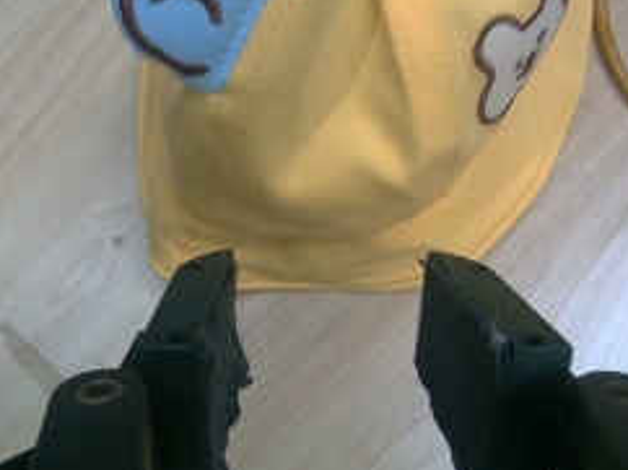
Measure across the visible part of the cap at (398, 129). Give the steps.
True span ≈ 18.0 cm
Edge pixels: (138, 129), (567, 129)
Span in the image = 567 − 138 = 429 px
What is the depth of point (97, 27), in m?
0.26
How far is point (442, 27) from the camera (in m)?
0.15
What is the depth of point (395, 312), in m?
0.23
